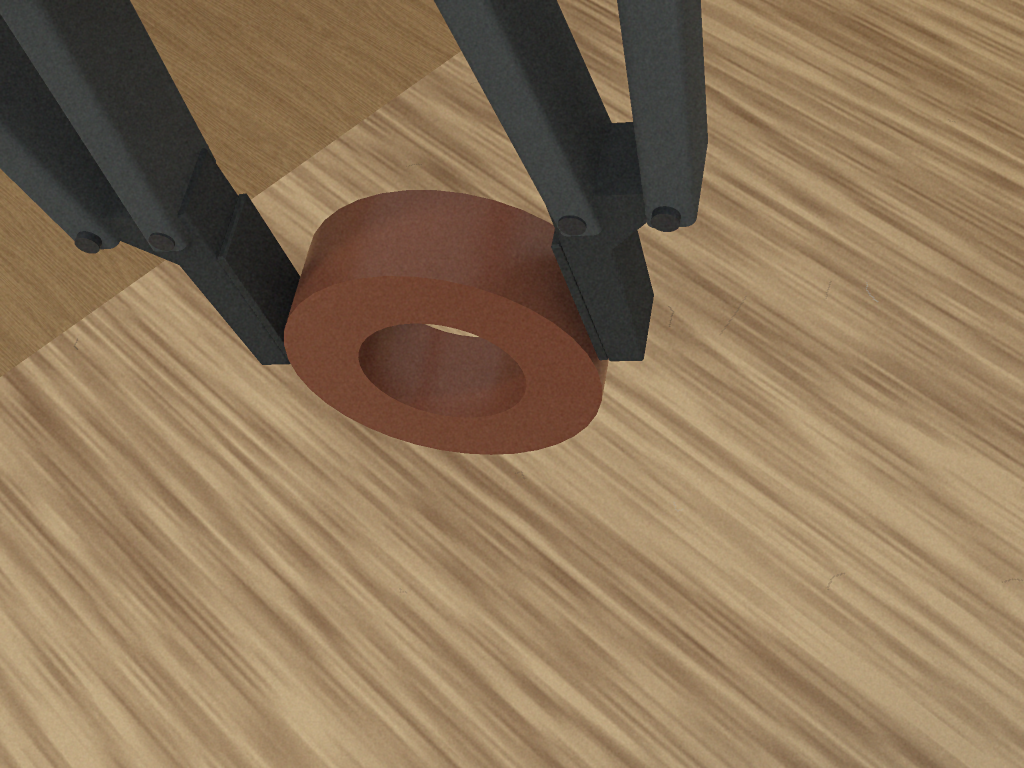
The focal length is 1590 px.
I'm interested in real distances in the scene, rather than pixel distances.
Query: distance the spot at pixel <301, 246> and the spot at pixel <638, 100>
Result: about 17.5 inches
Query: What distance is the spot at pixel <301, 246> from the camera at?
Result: about 25.8 inches
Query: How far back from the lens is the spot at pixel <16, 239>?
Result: about 80.1 inches
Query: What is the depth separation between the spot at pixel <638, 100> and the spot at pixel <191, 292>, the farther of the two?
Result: about 16.6 inches
